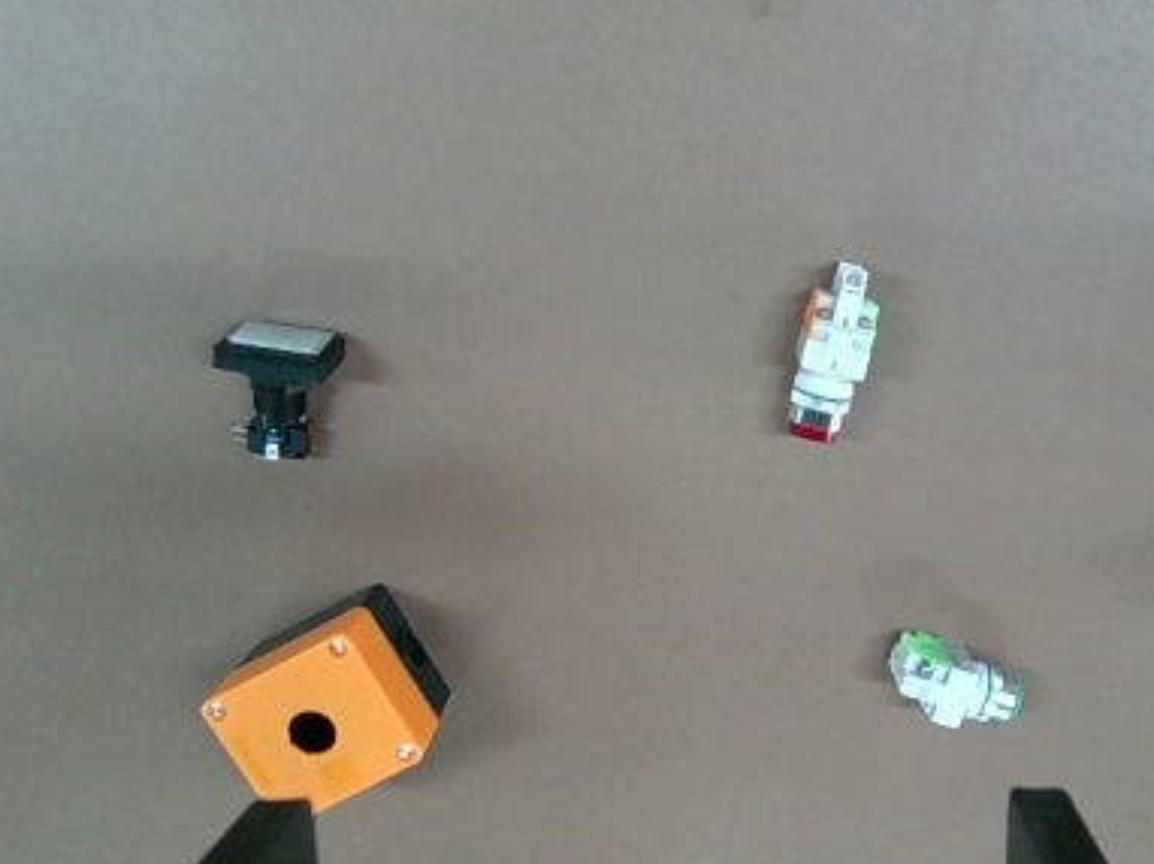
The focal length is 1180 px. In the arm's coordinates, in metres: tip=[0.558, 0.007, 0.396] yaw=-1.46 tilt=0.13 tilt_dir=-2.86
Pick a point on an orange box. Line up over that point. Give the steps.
Orange box: pixel (333, 705)
Where the gripper would land: (703, 329)
Gap right in the image ~ -0.169 m
Gap up in the image ~ -0.155 m
Image right, in the arm's axes = (cos(yaw), sin(yaw)) = (cos(-1.46), sin(-1.46)) = (0.111, -0.994)
Image up, in the arm's axes = (-sin(yaw), cos(yaw)) = (0.994, 0.111)
Move = gap right * image right + gap up * image up = -0.169 * (0.111, -0.994) + (-0.155) * (0.994, 0.111) = (-0.173, 0.151) m
New position = tip + move = (0.558, 0.007) + (-0.173, 0.151) = (0.385, 0.158) m
Length of the move = sqrt((-0.173)**2 + 0.151**2) = 0.230 m
Lined up to begin with (within 0.02 m)? 0.230 >= 0.02, so no
